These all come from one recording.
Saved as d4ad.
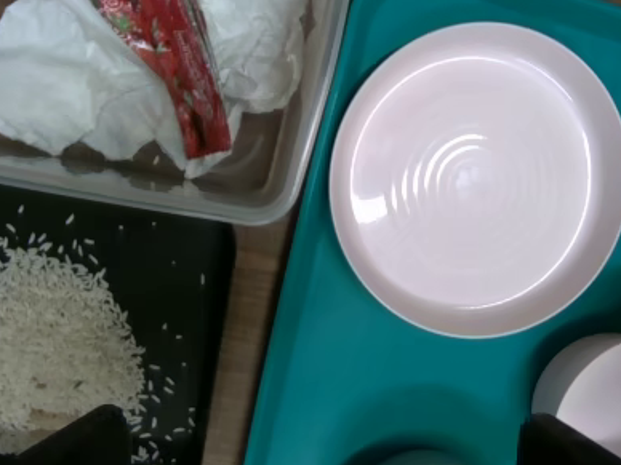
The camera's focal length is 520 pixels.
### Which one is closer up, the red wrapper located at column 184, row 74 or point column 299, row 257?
red wrapper located at column 184, row 74

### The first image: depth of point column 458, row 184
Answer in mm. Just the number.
323

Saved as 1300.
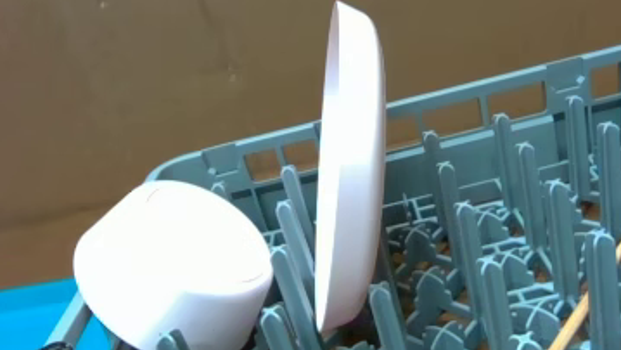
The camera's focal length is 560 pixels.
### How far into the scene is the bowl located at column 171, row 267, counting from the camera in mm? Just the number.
316

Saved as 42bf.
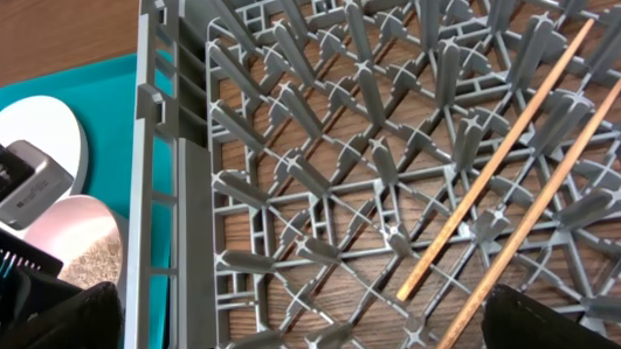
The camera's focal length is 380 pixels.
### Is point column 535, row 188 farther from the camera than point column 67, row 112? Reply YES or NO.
NO

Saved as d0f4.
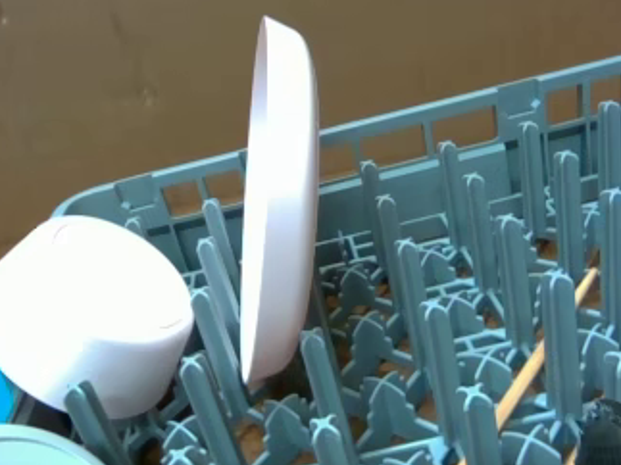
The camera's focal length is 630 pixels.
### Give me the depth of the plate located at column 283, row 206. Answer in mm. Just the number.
241

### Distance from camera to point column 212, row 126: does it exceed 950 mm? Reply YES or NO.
NO

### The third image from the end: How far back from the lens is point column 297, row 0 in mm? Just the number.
569

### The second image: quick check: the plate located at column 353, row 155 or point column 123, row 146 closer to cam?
plate located at column 353, row 155

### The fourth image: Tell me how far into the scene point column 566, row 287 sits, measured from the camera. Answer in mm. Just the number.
264

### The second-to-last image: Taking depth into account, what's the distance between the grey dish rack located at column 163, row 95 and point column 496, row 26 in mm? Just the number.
269

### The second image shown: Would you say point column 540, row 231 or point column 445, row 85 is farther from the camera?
point column 445, row 85

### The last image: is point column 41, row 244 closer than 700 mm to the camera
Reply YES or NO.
YES

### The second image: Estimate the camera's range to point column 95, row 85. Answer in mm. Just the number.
628

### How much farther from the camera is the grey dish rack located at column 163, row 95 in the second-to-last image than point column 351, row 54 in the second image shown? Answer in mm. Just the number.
47

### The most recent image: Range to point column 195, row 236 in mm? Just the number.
484

